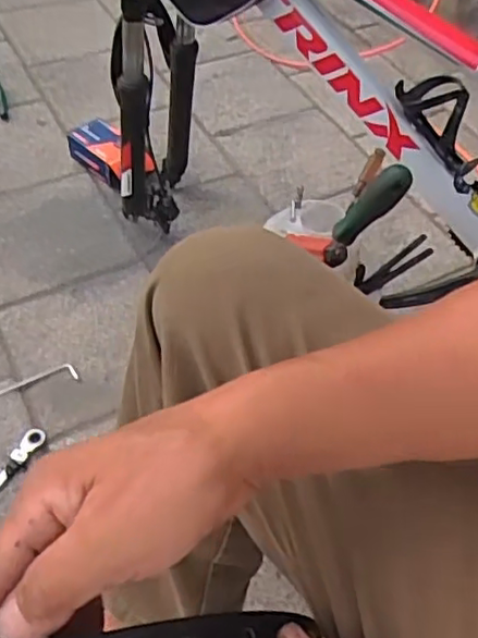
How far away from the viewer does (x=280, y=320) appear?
41.2 centimetres

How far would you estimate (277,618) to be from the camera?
1.301 feet

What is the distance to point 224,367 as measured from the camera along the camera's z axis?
1.383 feet

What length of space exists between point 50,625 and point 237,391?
0.12 meters

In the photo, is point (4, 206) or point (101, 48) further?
point (101, 48)

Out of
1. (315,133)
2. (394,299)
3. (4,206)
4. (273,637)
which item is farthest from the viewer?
(315,133)

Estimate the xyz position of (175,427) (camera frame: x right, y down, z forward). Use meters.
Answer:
(-0.028, 0.048, 0.312)

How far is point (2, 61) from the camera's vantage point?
4.534ft

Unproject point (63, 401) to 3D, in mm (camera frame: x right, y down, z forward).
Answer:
(-237, 111, 951)

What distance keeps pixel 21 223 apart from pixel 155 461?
0.92 metres

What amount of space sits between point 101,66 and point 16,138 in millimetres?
238

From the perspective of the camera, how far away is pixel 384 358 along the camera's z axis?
13.10 inches

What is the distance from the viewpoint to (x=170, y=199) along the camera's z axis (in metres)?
1.10

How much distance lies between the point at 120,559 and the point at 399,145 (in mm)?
710

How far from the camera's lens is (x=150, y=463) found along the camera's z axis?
0.970 ft

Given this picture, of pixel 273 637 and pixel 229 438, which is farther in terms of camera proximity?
pixel 273 637

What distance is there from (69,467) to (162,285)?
0.15 metres

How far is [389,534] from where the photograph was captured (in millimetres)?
384

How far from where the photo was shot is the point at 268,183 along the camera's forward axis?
1.22 m

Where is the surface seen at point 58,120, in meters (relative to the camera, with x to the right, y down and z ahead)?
(-0.342, -0.377, 1.305)

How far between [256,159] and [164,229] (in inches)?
9.68

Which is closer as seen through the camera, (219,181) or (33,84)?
(219,181)

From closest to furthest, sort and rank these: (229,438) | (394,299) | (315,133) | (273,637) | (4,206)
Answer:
1. (229,438)
2. (273,637)
3. (394,299)
4. (4,206)
5. (315,133)
